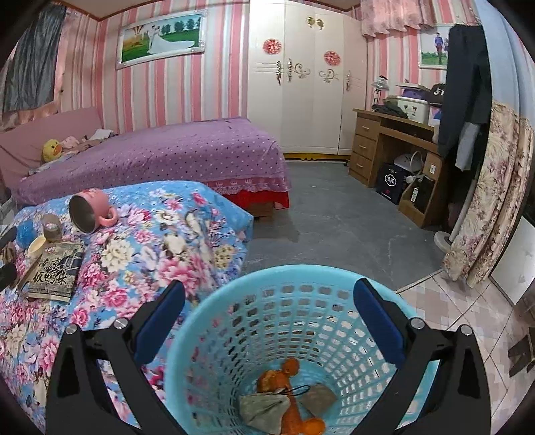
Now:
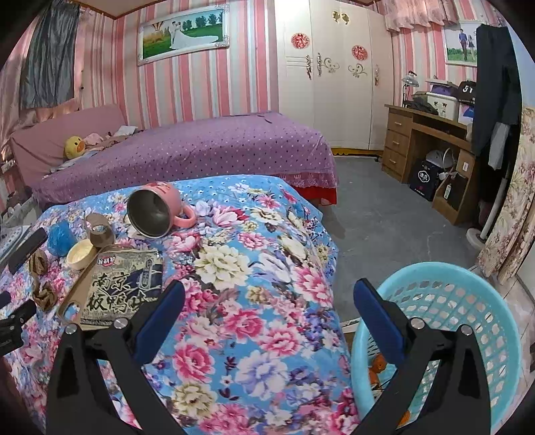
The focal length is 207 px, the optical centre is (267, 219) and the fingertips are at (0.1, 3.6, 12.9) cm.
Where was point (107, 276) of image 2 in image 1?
[49, 260]
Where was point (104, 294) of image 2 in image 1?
[44, 272]
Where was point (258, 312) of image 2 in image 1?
[127, 290]
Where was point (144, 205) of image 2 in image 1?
[79, 208]
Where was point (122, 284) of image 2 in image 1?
[56, 265]
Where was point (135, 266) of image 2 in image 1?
[66, 253]
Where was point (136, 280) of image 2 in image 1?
[63, 263]
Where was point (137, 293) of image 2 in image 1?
[62, 271]
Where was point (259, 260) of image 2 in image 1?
[140, 251]
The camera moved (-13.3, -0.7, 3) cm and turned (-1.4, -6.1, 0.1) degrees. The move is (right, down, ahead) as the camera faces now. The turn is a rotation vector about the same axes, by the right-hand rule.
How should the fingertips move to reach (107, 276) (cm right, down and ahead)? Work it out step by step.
In image 1: (49, 260)
Lens distortion: too large to triangulate
Estimated depth ≈ 17.9 cm
Right of the camera ≈ -18.6 cm
Down from the camera ≈ 6.6 cm
Offset = (right, down, depth) - fingertips = (-18.6, 6.6, 17.9) - (0.1, 3.6, 12.9) = (-18.7, 3.0, 5.0) cm
Would closing now pinch that exact spot? no
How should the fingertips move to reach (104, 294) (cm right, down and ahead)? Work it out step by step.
In image 1: (44, 272)
Lens distortion: too large to triangulate
Estimated depth ≈ 15.7 cm
Right of the camera ≈ -17.4 cm
Down from the camera ≈ 7.9 cm
Offset = (right, down, depth) - fingertips = (-17.4, 7.9, 15.7) - (0.1, 3.6, 12.9) = (-17.5, 4.3, 2.8) cm
Would closing now pinch that exact spot? no
